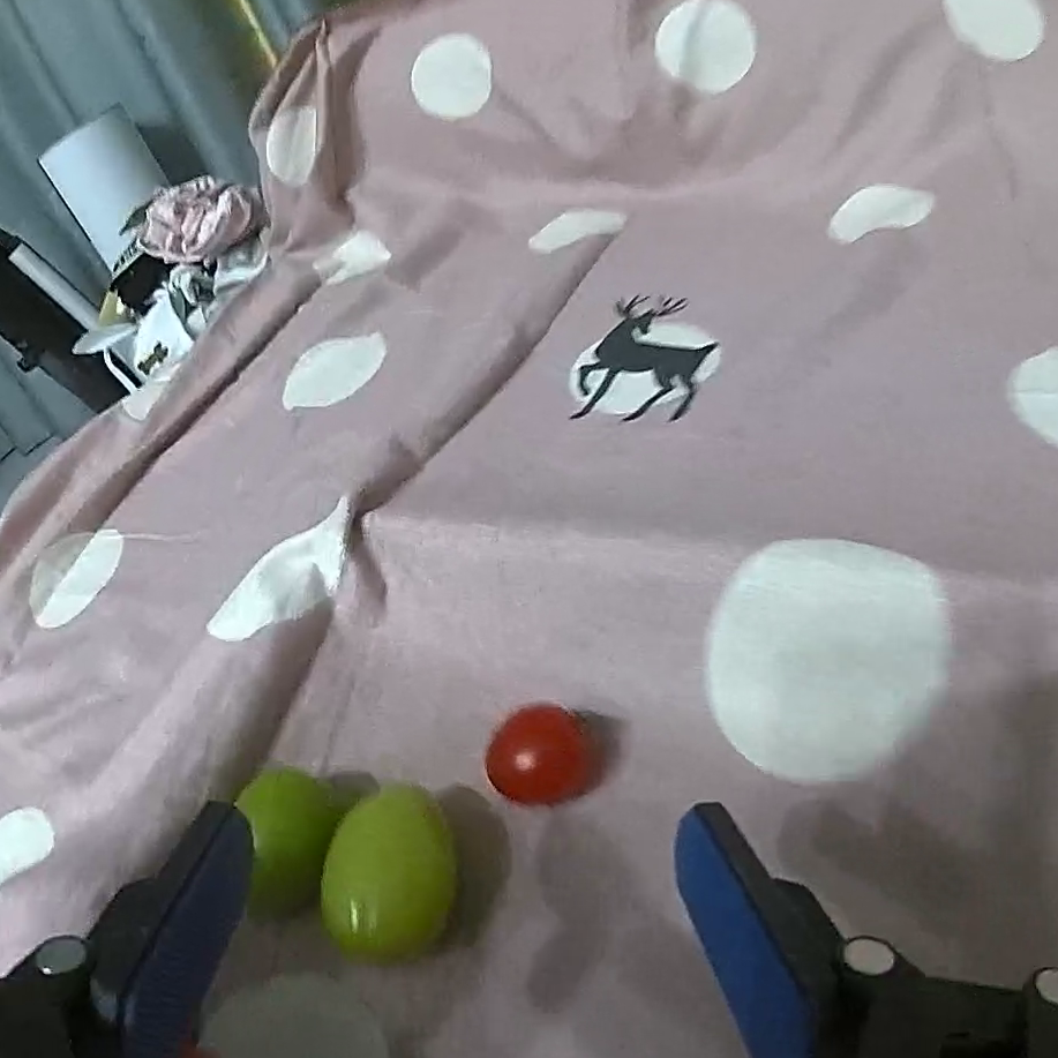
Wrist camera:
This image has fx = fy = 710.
camera depth of the white cylinder at <99, 165>: 80.9 cm
the brighter red tomato grasp width: 3.0 cm
the green fruit at <388, 884> depth from viewpoint: 16.4 cm
